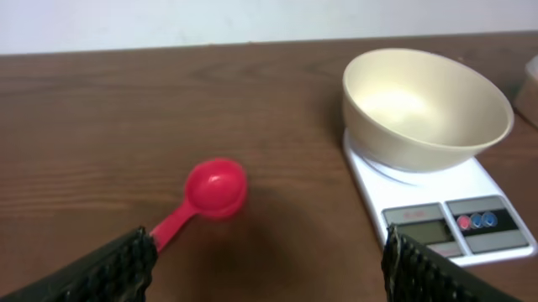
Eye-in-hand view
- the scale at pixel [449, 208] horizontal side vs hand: Right
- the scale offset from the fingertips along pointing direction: 159 millimeters
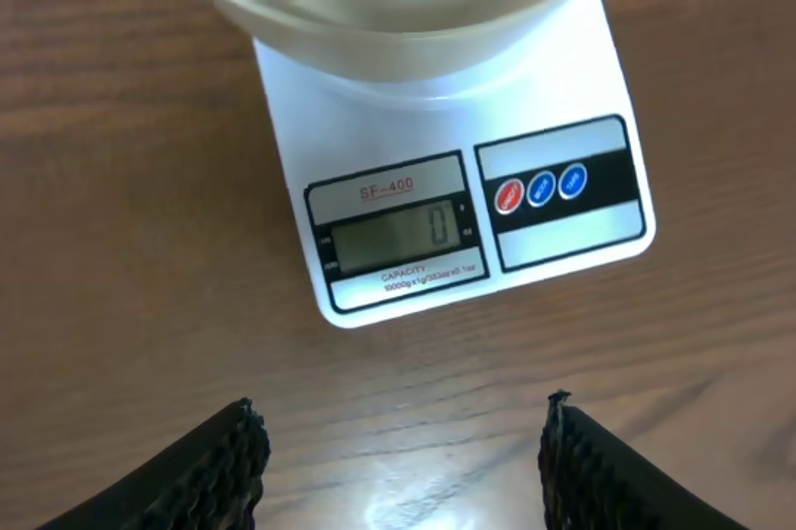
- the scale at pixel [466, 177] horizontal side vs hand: Right
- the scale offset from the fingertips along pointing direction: 126 millimeters
